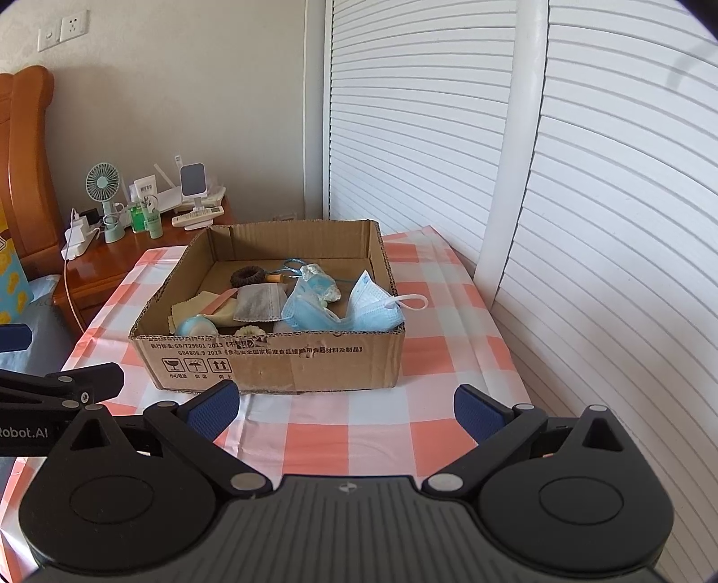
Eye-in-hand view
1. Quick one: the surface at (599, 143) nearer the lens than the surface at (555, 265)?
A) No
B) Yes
B
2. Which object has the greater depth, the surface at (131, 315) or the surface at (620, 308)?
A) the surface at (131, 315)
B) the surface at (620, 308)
A
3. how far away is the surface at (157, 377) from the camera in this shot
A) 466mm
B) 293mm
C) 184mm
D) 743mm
B
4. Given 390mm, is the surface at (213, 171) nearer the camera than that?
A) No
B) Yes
A
